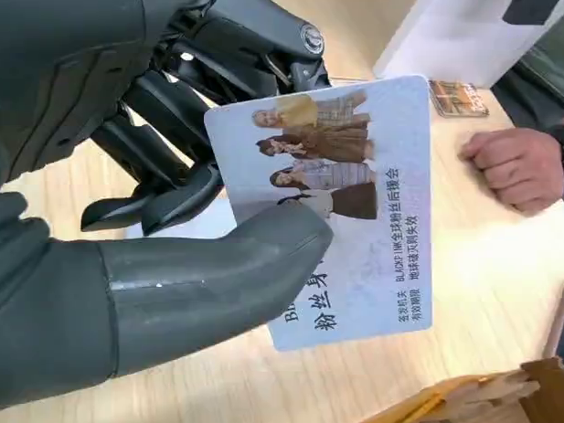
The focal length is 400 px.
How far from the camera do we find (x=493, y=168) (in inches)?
17.63

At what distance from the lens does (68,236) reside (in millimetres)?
263

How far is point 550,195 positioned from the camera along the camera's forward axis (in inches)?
17.15

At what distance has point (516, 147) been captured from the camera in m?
0.43

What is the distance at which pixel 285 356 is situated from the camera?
0.888ft

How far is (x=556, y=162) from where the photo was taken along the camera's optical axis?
440 mm

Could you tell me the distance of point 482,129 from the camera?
0.52 m

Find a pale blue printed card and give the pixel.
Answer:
[346,205]

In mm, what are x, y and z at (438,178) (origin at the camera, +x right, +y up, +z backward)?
(174, 37, -436)

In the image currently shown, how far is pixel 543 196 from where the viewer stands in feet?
1.43

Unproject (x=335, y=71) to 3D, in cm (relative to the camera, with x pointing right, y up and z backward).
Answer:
(6.1, 15.8, -44.9)
